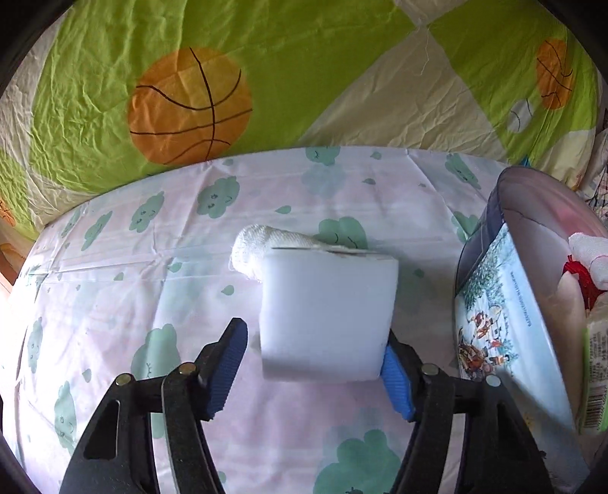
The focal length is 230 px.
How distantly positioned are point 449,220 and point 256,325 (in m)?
0.178

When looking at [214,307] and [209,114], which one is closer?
[214,307]

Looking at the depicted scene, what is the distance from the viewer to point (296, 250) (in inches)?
3.52

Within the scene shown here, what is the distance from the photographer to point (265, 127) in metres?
0.229

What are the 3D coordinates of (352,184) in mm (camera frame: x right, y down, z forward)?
(44, -75, 215)

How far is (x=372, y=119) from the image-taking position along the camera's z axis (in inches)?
9.29

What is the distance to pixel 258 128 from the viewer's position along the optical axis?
228 millimetres

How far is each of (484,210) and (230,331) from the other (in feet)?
0.529

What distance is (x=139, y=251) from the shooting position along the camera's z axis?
0.175 metres

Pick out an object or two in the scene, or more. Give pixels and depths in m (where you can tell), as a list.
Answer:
- white foam sponge block (327, 315): 0.087 m
- rolled white cloth (262, 247)
- round printed tin (502, 323): 0.071 m

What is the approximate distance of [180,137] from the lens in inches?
8.18

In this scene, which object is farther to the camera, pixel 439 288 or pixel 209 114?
pixel 209 114

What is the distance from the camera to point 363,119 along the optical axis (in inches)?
9.28

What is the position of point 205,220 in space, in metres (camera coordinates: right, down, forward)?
(-0.090, -0.036, 0.193)

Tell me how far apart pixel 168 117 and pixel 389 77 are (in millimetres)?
243

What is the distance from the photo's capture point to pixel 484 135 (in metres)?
0.233

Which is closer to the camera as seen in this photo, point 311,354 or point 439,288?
point 311,354

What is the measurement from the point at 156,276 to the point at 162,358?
2.72 inches
